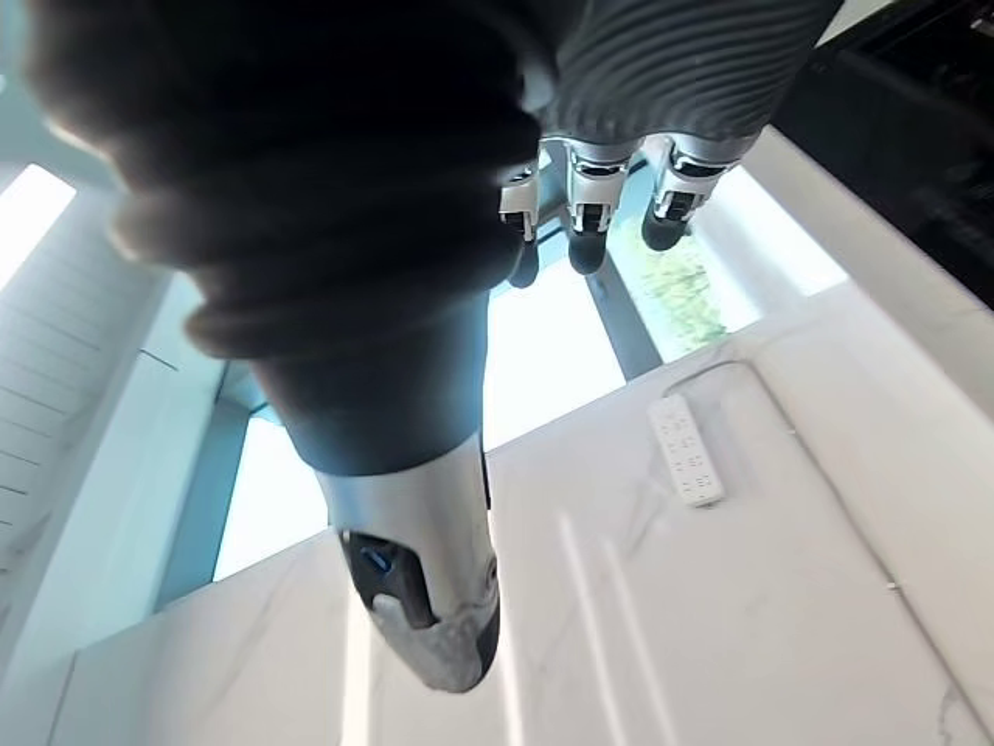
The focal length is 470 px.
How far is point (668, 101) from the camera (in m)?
0.074
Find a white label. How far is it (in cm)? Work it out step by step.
Location: (695, 477)
Endpoints: (661, 400), (706, 504)
Span in pixels = √((706 - 661)² + (504 - 400)²) = 113 px
True span ≈ 21.7 cm
Depth = focal length · true span / span in pixels = 470 · 21.7 / 113 = 90.3 cm
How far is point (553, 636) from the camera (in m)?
0.840
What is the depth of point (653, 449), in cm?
91.3
